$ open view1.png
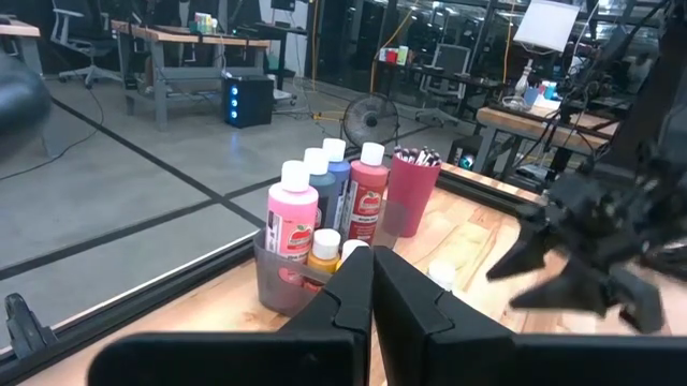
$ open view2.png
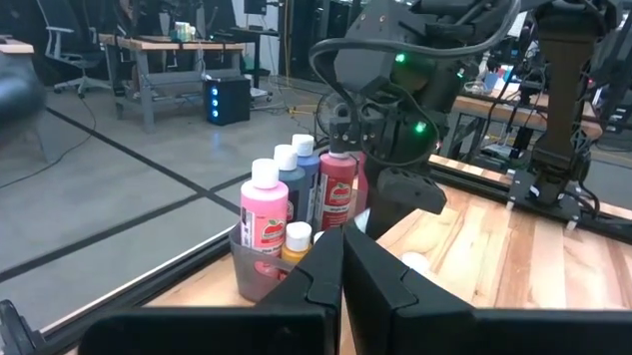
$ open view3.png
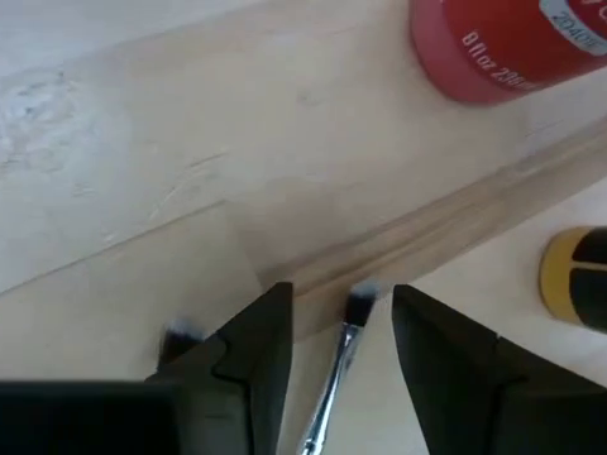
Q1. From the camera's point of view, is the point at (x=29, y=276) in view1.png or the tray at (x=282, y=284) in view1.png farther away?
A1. the point at (x=29, y=276) in view1.png

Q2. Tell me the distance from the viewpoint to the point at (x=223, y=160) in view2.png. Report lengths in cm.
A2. ~279.7 cm

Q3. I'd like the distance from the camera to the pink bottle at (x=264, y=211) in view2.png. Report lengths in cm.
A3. ~32.5 cm

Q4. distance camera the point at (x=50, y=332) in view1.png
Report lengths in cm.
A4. ~29.6 cm

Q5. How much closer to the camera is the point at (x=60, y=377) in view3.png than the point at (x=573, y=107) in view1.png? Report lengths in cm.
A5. 173.6 cm

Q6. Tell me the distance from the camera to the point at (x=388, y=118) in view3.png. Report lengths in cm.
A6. ~11.7 cm

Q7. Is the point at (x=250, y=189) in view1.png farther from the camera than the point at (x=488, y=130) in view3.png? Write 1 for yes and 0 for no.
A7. 1

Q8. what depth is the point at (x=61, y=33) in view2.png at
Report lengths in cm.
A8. ~375.9 cm

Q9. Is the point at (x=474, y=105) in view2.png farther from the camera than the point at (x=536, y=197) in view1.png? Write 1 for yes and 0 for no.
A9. 1

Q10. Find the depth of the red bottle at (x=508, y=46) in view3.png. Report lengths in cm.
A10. ~9.2 cm

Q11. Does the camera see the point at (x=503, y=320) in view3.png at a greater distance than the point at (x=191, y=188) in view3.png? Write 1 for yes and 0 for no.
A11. 1

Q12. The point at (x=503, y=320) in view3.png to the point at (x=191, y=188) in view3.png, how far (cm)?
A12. ~10.4 cm

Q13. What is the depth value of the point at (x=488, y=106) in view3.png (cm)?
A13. ~12.6 cm

